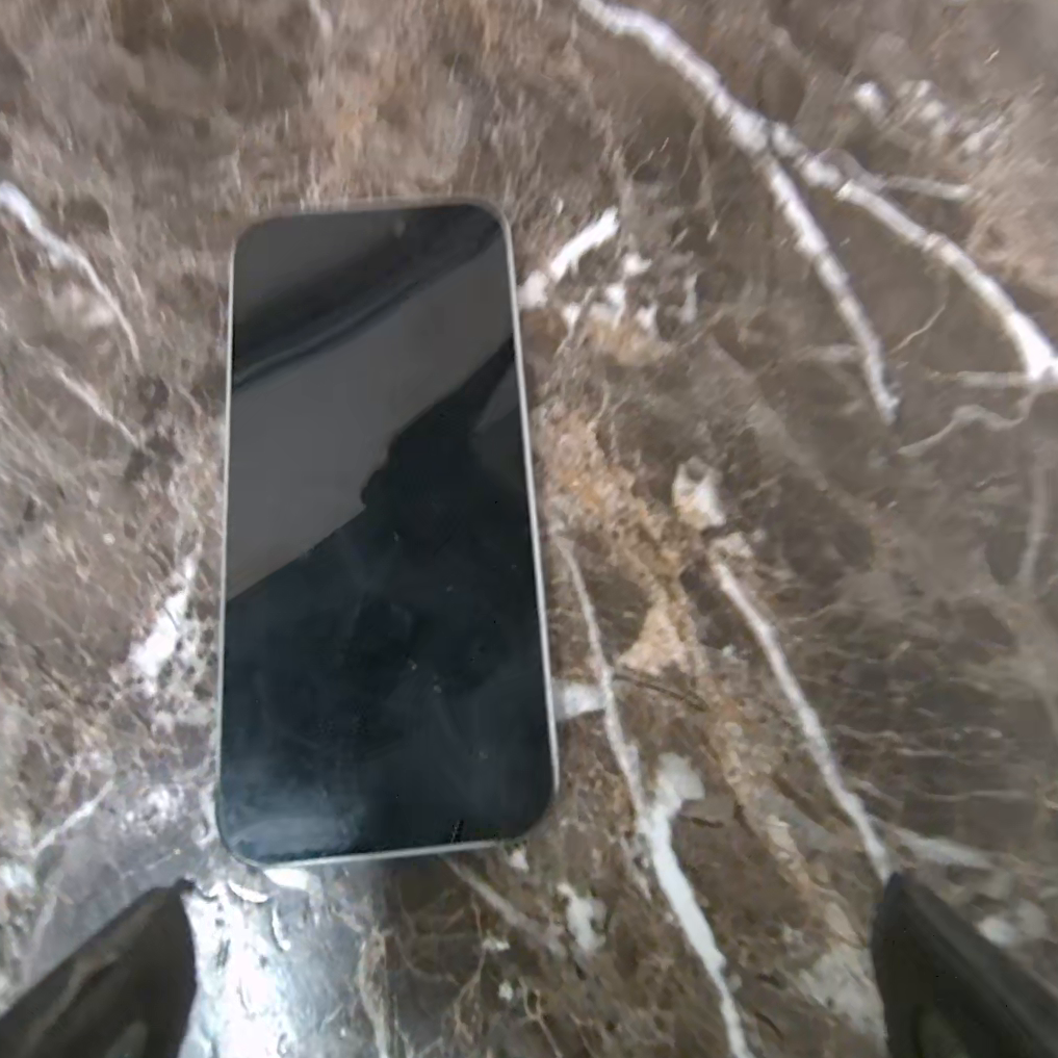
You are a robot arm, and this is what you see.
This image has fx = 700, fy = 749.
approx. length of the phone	147 mm
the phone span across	72 mm
